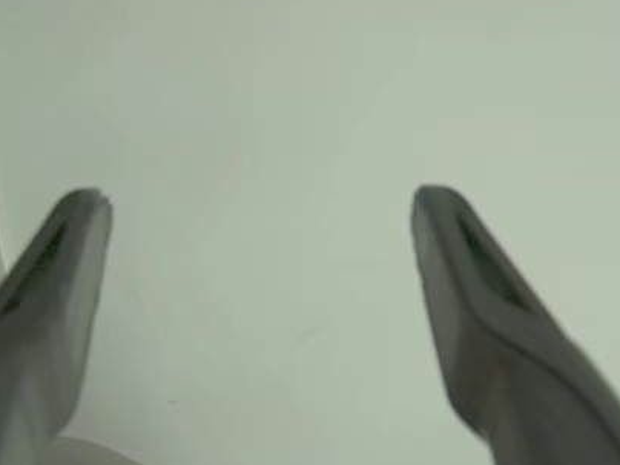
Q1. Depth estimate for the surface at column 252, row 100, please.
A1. About 758 millimetres.

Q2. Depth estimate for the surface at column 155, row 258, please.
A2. About 871 millimetres.

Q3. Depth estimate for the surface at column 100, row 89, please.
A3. About 761 millimetres.

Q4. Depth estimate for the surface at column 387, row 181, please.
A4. About 800 millimetres.

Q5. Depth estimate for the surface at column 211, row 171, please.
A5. About 804 millimetres.

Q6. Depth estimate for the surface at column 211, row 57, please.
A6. About 736 millimetres.

